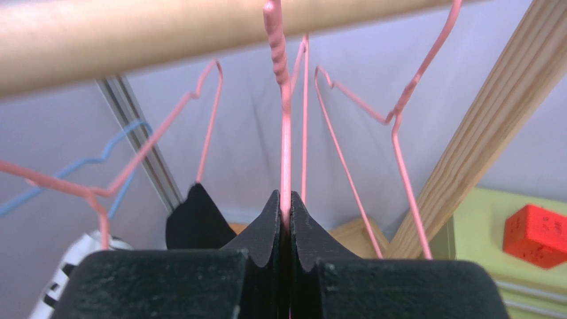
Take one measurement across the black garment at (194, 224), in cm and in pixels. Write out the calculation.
Physical size ≈ 6.1 cm
Edges: (166, 244), (217, 208)
Size in the image = √((217 - 166)² + (244 - 208)²) = 62 px
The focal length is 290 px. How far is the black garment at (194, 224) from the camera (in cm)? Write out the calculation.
Depth = focal length × physical size / size in the image = 290 × 6.1 / 62 = 28.5 cm
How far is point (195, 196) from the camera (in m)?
0.287
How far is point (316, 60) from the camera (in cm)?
39.7
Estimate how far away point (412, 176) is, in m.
0.527
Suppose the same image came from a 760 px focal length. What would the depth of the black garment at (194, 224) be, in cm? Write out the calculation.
Depth = focal length × physical size / size in the image = 760 × 6.1 / 62 = 74.8 cm
